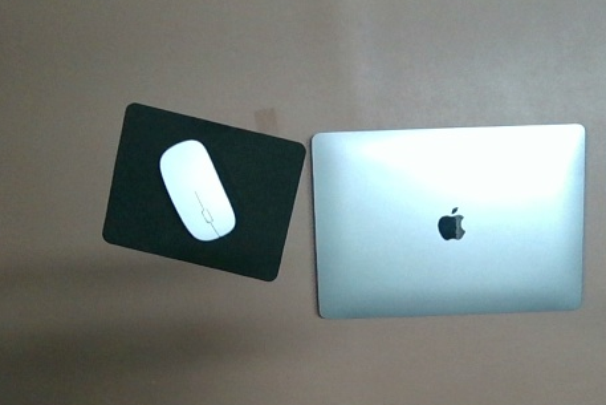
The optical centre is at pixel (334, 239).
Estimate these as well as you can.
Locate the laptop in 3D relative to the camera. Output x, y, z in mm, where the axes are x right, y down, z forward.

(123, -21, 580)

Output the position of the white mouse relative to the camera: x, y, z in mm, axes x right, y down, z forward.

(-157, -68, 560)

